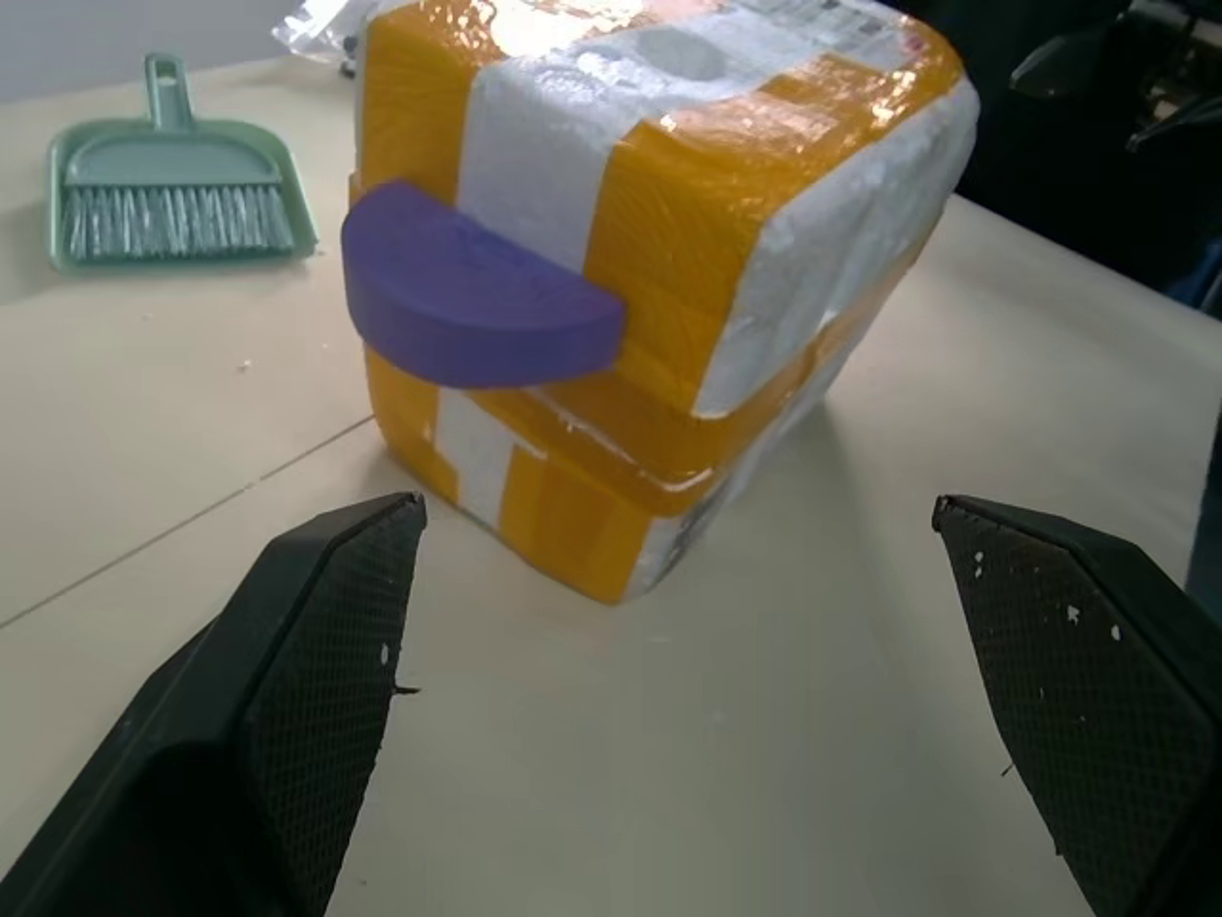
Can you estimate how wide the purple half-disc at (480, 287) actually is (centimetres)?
4.7 centimetres
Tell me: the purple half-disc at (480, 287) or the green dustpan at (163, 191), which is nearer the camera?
the purple half-disc
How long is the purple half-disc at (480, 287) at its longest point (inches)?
3.1 inches
